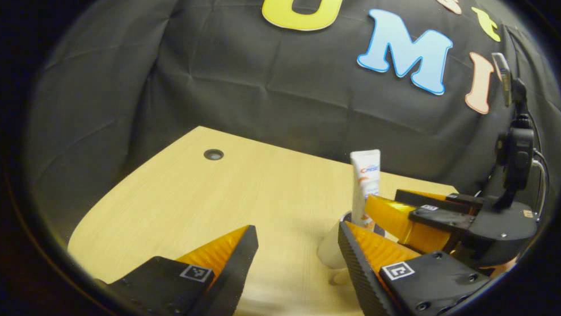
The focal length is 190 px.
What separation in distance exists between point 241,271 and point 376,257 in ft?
0.288

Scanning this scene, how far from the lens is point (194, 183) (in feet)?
1.344

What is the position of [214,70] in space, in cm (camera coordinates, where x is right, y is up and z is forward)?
(-26.9, 38.1, 60.3)

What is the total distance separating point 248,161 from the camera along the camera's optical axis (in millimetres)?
543

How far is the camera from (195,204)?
1.159ft

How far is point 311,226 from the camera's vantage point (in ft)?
1.186

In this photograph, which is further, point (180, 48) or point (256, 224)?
point (180, 48)

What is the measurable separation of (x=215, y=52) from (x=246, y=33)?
0.147m

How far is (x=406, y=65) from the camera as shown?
0.482m

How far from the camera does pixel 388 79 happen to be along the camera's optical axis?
0.520 meters

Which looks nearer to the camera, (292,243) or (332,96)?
(292,243)

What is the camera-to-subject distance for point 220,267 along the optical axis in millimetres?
83

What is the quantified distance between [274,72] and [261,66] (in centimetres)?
5.5

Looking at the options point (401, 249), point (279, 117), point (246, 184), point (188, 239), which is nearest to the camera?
point (401, 249)

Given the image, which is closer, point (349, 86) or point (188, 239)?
point (188, 239)

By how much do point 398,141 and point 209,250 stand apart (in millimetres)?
771

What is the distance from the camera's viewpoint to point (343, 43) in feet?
1.596

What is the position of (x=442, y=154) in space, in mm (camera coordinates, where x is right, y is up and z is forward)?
(765, 2, 605)

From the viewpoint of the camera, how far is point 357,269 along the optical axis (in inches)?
3.22

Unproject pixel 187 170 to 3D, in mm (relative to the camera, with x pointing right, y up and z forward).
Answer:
(-252, -41, 445)

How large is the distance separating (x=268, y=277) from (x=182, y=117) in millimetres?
789

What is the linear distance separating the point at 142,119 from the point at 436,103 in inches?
56.50

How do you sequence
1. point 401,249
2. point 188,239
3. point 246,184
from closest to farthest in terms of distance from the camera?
point 401,249, point 188,239, point 246,184
